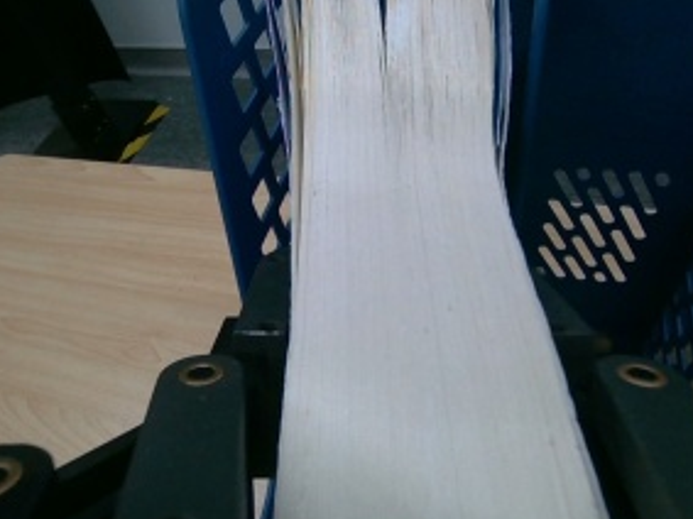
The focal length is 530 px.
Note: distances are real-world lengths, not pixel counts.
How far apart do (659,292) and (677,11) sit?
153 mm

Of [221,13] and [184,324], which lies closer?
[221,13]

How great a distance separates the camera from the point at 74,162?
537 mm

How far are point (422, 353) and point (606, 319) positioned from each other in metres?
0.28

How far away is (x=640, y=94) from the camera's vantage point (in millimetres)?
203

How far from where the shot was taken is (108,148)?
153.8cm

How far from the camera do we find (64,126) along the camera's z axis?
5.054 ft

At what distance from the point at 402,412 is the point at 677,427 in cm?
3.2

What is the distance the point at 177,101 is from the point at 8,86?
464mm

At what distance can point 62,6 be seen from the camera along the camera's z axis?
129.2 cm

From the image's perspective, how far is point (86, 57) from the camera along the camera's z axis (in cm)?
140.6

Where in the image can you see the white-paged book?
(412,263)

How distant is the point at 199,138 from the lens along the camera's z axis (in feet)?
4.95

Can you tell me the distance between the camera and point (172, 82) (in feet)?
5.60

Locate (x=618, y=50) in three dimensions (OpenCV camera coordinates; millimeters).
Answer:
(99, -76, 192)

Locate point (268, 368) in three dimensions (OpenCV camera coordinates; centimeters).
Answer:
(-1.2, 1.6, 8.0)

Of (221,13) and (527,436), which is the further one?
(221,13)

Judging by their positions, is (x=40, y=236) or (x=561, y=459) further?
(x=40, y=236)
